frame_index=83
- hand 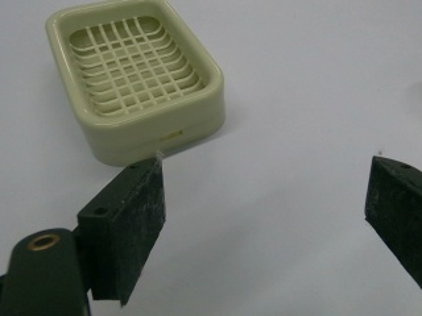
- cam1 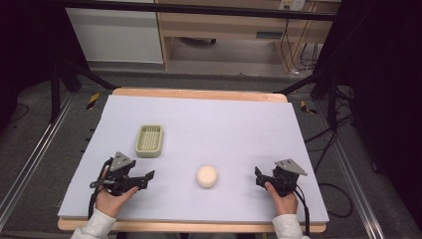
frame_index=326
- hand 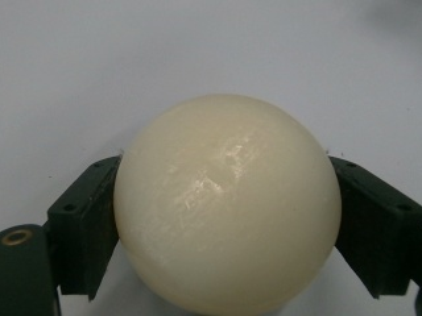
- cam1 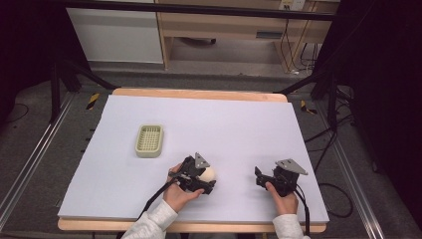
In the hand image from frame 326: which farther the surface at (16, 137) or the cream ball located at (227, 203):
The surface at (16, 137).
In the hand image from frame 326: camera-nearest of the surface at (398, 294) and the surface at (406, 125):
The surface at (398, 294).
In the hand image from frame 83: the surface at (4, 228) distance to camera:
151 millimetres.
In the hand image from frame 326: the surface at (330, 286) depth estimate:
111 millimetres.
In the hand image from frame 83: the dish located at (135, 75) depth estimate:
193 millimetres.
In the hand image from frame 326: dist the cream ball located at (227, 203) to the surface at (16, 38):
155 millimetres.
